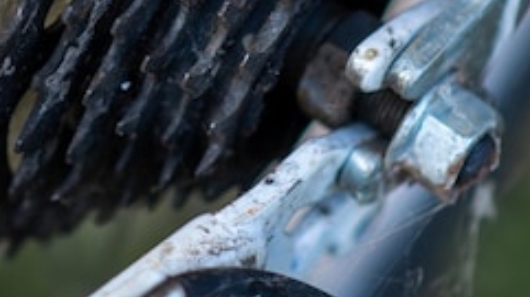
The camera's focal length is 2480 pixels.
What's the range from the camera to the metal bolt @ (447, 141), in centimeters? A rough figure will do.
about 37 centimeters

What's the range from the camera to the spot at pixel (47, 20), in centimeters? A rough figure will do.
about 37 centimeters

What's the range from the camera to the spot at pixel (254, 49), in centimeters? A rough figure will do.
about 37 centimeters

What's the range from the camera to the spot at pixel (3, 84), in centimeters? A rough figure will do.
about 37 centimeters

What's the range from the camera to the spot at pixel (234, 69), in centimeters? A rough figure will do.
about 37 centimeters

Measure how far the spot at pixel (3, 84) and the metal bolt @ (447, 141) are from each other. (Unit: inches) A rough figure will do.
about 3 inches

